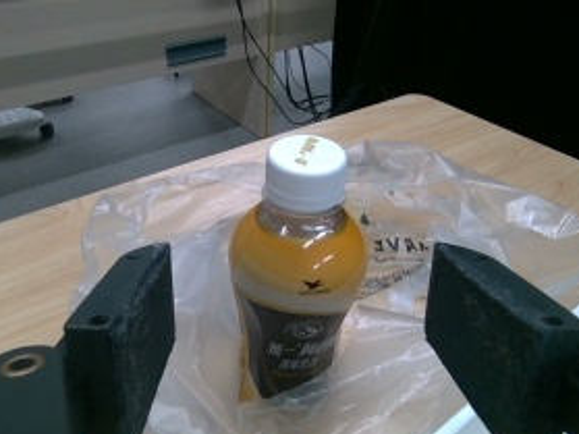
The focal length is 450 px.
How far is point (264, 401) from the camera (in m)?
0.19
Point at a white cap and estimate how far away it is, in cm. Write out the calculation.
Position in the image: (306, 163)
Edges: (266, 174), (345, 174)
Apparent size = 345 - 266 = 79 px
Actual size ≈ 2.8 cm
Distance from the camera = focal length · actual size / apparent size = 450 · 2.8 / 79 = 15.9 cm
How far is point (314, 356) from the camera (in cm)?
20.7
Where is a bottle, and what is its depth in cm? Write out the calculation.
Position in the image: (297, 246)
Edges: (232, 270), (366, 260)
Apparent size = √((366 - 232)² + (270 - 260)²) = 134 px
Actual size ≈ 5.4 cm
Distance from the camera = focal length · actual size / apparent size = 450 · 5.4 / 134 = 18.1 cm
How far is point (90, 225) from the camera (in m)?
0.24
